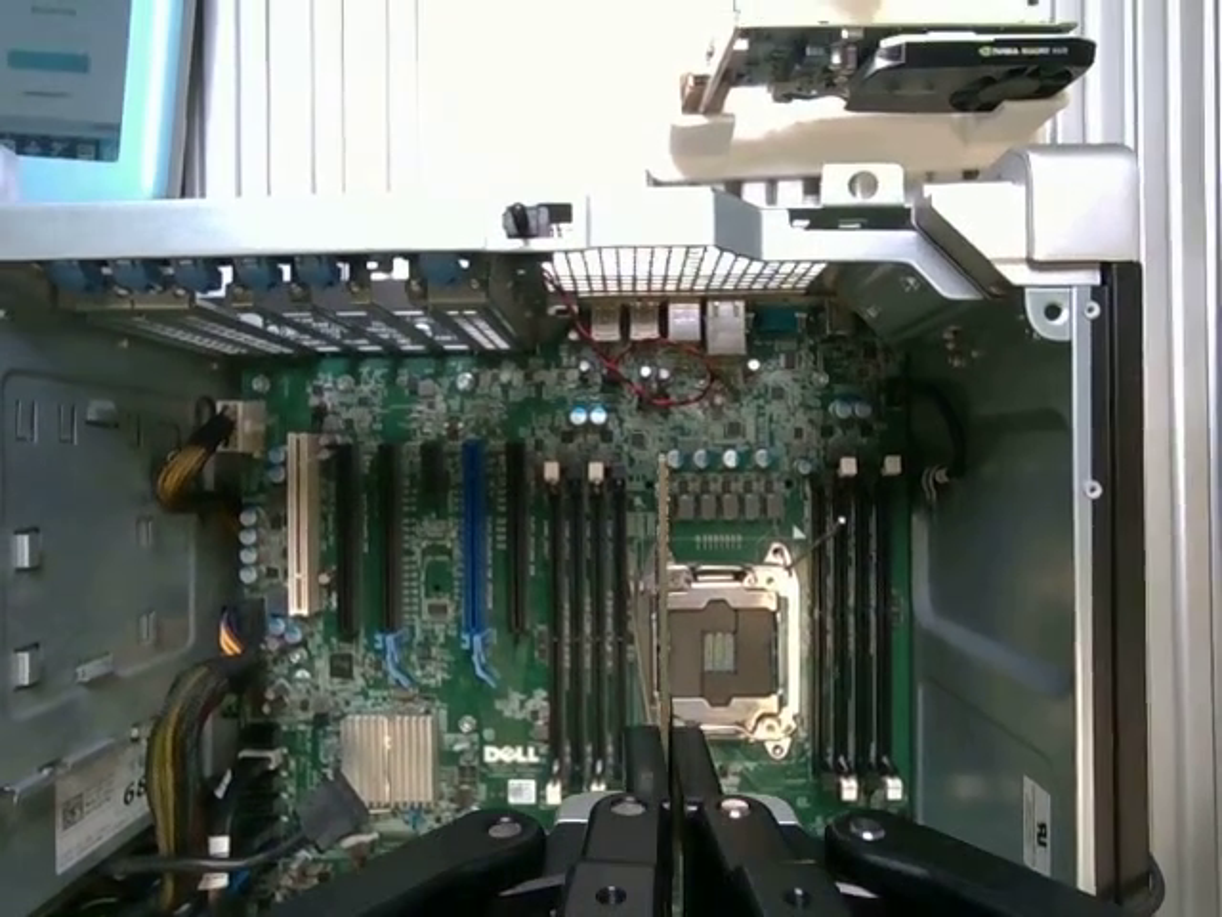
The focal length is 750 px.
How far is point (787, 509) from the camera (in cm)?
36.1
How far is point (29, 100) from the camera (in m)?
0.36
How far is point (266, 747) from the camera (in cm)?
36.2
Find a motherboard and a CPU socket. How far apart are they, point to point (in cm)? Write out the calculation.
Motherboard: pixel (510, 558), depth ≈ 36.2 cm
CPU socket: pixel (732, 616), depth ≈ 35.8 cm
Gap in the image plane ≈ 10.9 cm
Depth gap = 36.2 − 35.8 = 0.4 cm
Total distance = √(gap in the image plane² + depth gap²) = √(10.9² + 0.4²) = 10.9 cm
